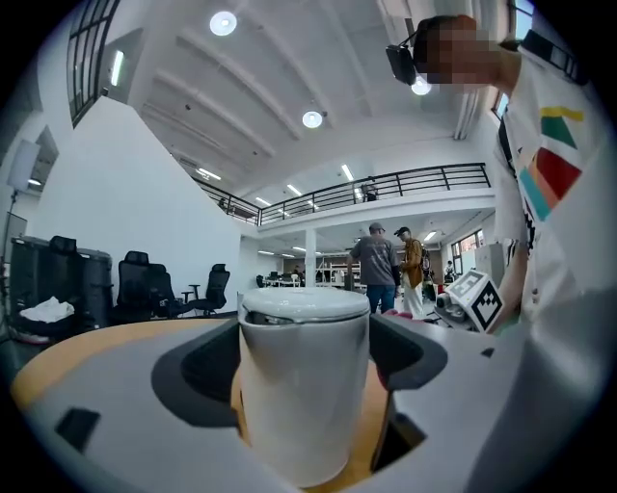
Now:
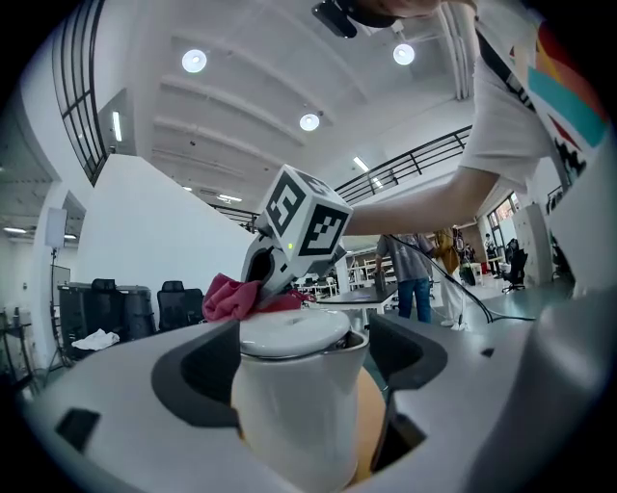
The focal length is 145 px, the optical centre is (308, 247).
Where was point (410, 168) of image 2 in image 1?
[393, 188]
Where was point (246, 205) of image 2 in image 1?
[224, 185]
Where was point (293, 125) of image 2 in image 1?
[295, 118]
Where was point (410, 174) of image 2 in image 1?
[391, 193]
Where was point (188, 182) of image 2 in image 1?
[171, 147]
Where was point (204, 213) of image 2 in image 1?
[185, 185]
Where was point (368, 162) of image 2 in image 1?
[355, 172]
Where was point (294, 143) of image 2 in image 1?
[290, 135]
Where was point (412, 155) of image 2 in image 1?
[397, 176]
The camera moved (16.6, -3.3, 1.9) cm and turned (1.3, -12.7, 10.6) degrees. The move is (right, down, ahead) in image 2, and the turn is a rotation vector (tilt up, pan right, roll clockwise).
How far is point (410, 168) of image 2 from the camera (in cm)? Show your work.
Match in image 1: (393, 188)
Lens distortion: too large to triangulate
Depth ≈ 332.9 cm
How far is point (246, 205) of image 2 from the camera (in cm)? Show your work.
Match in image 1: (224, 185)
Lens distortion: too large to triangulate
Depth ≈ 857.6 cm
